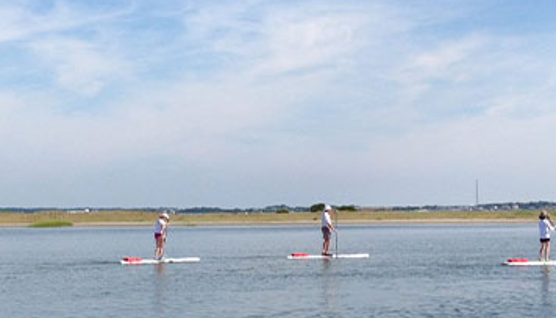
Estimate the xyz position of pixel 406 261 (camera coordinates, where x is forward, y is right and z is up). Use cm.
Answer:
(5189, 745, -593)

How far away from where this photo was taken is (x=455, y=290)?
109 feet

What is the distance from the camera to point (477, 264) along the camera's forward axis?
48229mm

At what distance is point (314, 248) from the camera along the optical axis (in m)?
73.4

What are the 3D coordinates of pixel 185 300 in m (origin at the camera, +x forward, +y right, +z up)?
(31.20, -3.24, -4.93)

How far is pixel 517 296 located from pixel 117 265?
85.1ft

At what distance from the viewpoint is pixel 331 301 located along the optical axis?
98.6 ft

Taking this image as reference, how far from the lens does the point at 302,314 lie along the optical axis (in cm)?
2658

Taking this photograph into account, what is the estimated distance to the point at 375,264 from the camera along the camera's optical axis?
49261 millimetres

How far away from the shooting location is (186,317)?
86.5ft

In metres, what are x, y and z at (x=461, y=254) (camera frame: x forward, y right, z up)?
(57.94, 11.84, -6.22)

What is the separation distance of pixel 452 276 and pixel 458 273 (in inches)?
77.1

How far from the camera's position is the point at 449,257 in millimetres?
54346

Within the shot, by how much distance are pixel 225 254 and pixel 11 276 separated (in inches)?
800

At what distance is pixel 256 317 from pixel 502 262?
2708cm

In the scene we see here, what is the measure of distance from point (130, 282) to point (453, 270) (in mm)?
15697

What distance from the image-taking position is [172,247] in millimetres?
78806
